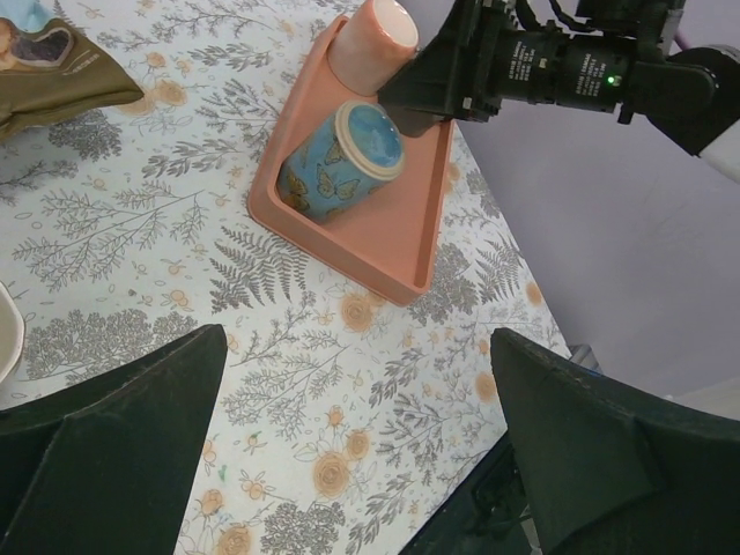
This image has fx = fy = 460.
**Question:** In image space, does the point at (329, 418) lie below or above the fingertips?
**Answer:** below

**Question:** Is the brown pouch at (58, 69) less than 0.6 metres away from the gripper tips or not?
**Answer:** yes

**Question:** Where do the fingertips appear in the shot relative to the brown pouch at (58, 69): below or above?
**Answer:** below

